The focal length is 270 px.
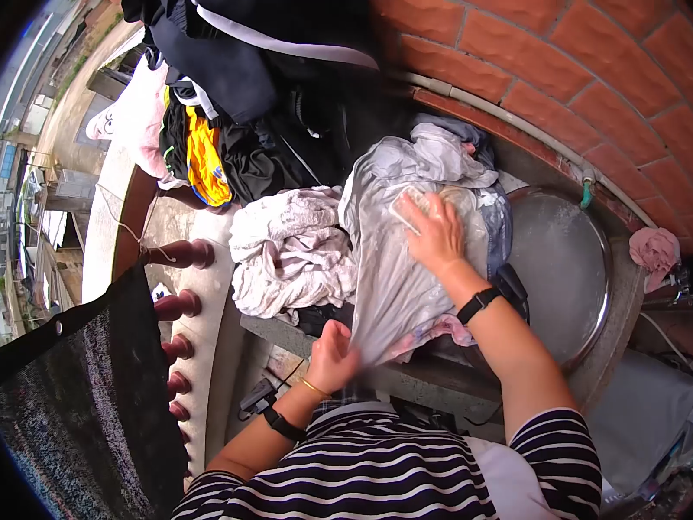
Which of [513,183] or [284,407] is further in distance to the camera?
[513,183]

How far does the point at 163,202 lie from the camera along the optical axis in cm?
459.0

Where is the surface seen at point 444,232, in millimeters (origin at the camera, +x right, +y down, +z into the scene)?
(161, -45, 417)

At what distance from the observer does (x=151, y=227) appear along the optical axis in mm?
4634

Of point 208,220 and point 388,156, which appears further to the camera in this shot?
point 208,220

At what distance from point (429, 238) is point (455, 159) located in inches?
5.64

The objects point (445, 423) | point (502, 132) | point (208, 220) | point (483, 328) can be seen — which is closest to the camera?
point (483, 328)

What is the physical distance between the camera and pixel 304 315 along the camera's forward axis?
18.82 inches

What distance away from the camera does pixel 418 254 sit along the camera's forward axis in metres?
0.454

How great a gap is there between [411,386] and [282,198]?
39.6cm

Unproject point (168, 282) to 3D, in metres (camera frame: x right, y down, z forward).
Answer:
(-3.787, 0.484, 4.718)

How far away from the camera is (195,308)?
102.6 cm

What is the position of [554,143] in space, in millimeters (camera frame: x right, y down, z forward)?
(386, -220, 350)

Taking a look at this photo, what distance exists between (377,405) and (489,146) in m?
0.590

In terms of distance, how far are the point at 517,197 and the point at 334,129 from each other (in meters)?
0.403

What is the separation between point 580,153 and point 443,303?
422mm

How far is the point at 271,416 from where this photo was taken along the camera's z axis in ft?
1.130

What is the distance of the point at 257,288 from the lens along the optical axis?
44.8 centimetres

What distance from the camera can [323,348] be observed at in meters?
0.407

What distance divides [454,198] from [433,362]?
0.377 meters

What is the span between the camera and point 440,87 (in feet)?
1.274

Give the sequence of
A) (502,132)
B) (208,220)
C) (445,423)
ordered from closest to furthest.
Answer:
1. (502,132)
2. (445,423)
3. (208,220)
